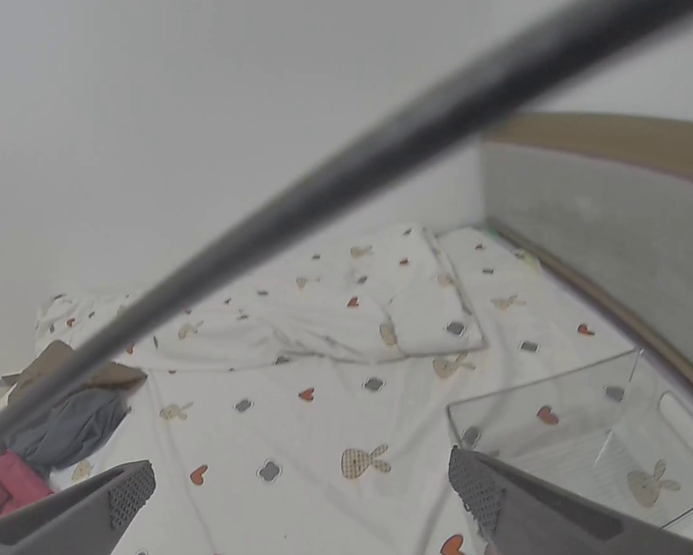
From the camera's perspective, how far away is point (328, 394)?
0.648 meters

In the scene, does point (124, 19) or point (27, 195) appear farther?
point (27, 195)

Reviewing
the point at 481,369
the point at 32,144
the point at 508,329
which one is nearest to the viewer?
the point at 481,369

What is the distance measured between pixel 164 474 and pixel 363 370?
0.458 m

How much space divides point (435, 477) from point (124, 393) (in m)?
0.810

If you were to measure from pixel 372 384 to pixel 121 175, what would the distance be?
3.952ft

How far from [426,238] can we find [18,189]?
68.88 inches

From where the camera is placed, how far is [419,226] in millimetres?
1202

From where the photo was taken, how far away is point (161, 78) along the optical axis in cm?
98.9

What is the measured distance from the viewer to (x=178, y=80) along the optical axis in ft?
3.290

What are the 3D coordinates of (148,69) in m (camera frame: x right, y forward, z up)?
(-0.691, 0.968, 0.773)

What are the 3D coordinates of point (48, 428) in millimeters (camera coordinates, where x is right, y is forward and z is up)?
(-659, 516, -333)

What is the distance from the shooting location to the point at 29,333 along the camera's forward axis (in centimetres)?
136.7

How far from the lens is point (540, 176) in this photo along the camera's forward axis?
0.863 metres

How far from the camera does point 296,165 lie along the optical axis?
1164 millimetres

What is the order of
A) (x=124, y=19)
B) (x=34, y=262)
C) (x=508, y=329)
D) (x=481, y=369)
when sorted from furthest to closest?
(x=34, y=262) → (x=124, y=19) → (x=508, y=329) → (x=481, y=369)

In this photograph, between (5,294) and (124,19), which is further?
(5,294)

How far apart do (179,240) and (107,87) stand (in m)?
0.672

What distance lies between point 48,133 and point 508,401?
1766mm

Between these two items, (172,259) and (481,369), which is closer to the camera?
(481,369)

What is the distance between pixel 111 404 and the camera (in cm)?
65.3

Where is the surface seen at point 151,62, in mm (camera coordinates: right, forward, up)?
(-679, 960, 796)

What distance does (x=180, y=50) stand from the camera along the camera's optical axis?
961mm
